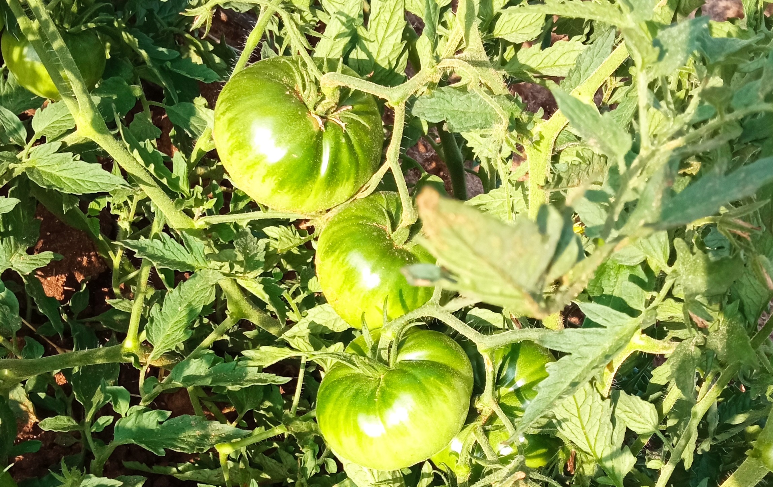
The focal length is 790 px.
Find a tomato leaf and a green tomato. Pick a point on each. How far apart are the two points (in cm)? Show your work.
Tomato leaf: at (172, 432), depth ≈ 44.2 cm
Green tomato: at (294, 139), depth ≈ 41.3 cm
Difference across the image ≈ 17.5 cm
Depth difference = 44.2 − 41.3 = 2.9 cm
Total distance = √(difference across the image² + depth difference²) = √(17.5² + 2.9²) = 17.7 cm
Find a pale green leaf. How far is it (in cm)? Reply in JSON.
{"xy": [581, 355], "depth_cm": 30.6}
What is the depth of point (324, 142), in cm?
42.2
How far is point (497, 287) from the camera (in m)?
0.233
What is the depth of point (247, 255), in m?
0.459
